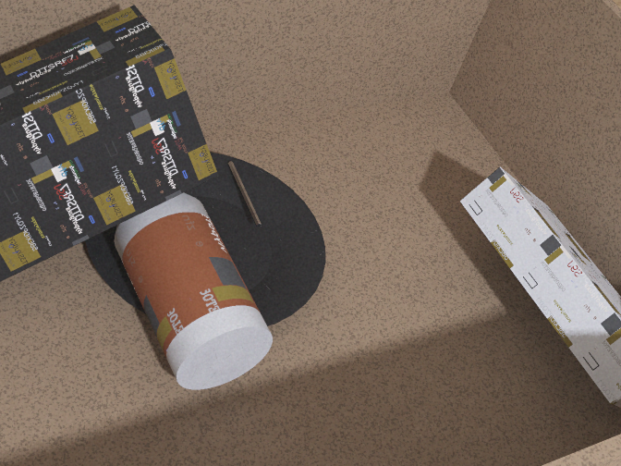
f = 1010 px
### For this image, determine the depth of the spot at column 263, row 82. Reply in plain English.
It's about 75.4 cm away.

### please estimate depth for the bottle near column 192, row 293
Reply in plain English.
About 56.4 cm from the camera.

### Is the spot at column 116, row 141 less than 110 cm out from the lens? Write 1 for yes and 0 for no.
1

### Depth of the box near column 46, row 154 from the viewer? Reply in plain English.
That's 54.4 cm.

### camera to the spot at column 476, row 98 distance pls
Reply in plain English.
It's roughly 84.3 cm from the lens.

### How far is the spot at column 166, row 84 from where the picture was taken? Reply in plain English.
The camera is 55.3 cm from the spot at column 166, row 84.

